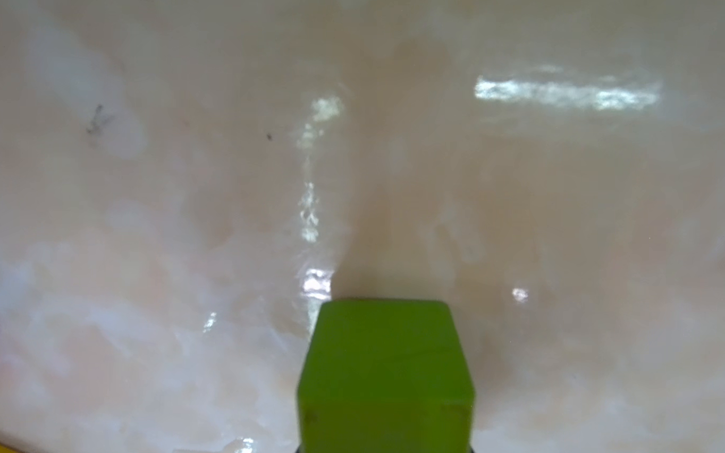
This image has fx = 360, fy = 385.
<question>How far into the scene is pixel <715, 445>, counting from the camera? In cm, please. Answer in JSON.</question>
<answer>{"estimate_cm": 9.4}</answer>
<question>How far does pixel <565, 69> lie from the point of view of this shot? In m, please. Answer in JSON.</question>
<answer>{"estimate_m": 0.065}</answer>
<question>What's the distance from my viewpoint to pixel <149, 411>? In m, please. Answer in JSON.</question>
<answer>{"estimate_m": 0.120}</answer>
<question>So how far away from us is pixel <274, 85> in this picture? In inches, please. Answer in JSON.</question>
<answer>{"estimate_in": 2.9}</answer>
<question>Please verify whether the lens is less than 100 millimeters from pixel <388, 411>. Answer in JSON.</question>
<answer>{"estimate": true}</answer>
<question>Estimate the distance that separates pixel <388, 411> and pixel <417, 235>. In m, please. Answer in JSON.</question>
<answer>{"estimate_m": 0.036}</answer>
